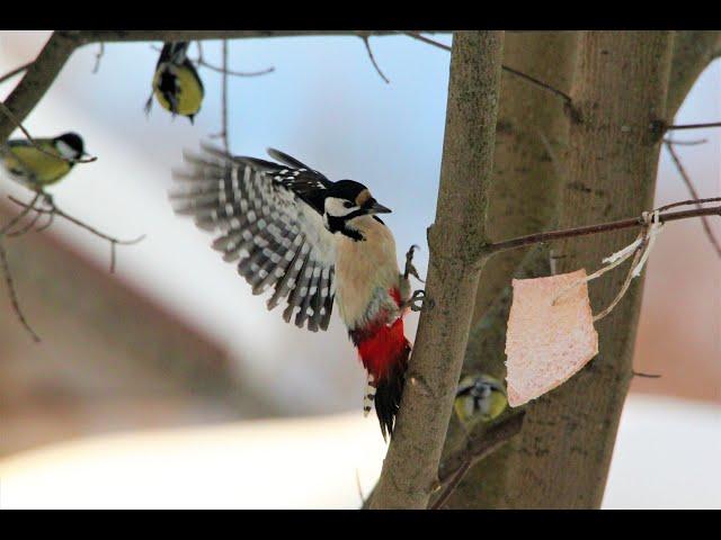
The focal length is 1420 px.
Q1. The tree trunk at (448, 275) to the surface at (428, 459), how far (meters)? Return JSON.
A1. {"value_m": 0.19}

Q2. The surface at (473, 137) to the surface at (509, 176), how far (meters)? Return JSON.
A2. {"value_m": 0.56}

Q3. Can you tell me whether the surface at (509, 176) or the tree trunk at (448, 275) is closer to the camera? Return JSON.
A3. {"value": "tree trunk at (448, 275)"}

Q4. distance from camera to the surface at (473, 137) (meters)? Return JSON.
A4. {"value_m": 1.19}

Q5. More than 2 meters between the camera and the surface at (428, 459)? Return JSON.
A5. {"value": false}

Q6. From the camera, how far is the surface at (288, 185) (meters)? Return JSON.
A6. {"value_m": 1.36}

